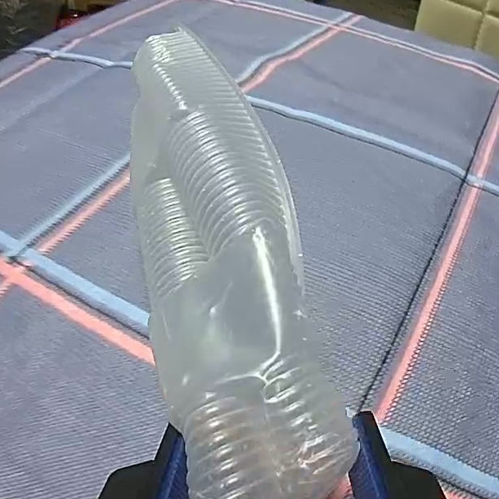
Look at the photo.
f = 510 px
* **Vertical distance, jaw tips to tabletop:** 2.2 cm.
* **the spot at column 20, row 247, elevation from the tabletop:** 0.0 cm.
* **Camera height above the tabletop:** 14.6 cm.
